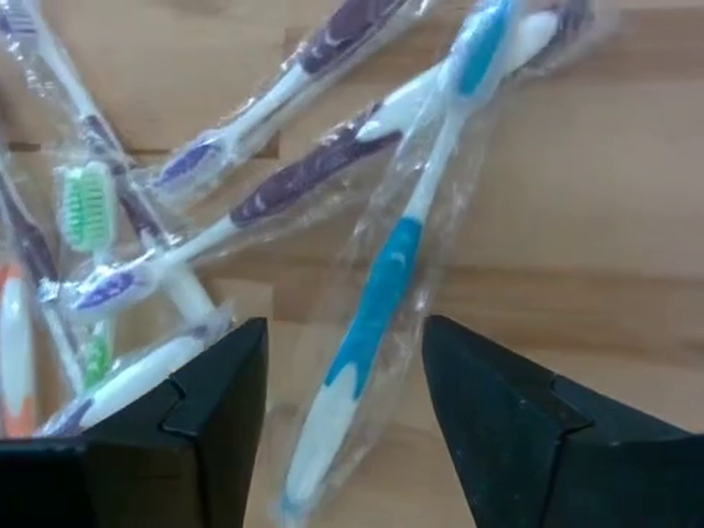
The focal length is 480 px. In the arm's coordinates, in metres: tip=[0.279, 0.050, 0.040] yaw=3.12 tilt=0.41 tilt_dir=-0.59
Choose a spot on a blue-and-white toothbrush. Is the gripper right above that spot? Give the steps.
Blue-and-white toothbrush: pixel (390, 272)
Where the gripper would land: (391, 301)
Gap right in the picture: about 0.000 m
Gap up in the picture: about 0.009 m
Picture right, in the arm's axes = (cos(yaw), sin(yaw)) = (cos(3.12), sin(3.12)) = (-1.000, 0.022)
Picture up, in the arm's axes = (-sin(yaw), cos(yaw)) = (-0.022, -1.000)
Move = gap right * picture right + gap up * picture up = 0.000 * (-1.000, 0.022) + 0.009 * (-0.022, -1.000) = (0.000, -0.009) m
New position = tip + move = (0.279, 0.050) + (0.000, -0.009) = (0.279, 0.041) m
Distance to move = sqrt(0.000^2 + (-0.009)^2) = 0.009 m
Lined up (within 0.02 m)? 0.009 < 0.02, so yes
